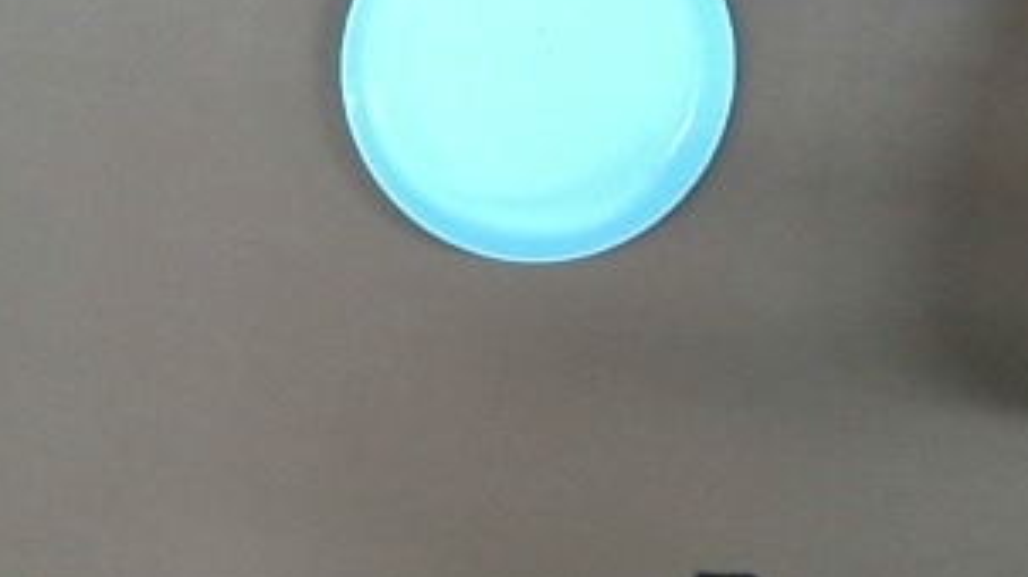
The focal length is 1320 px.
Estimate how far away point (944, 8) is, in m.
0.631
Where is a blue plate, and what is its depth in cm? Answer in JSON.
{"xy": [544, 32], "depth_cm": 62.9}
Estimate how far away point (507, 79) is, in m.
0.633
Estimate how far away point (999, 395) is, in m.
0.655
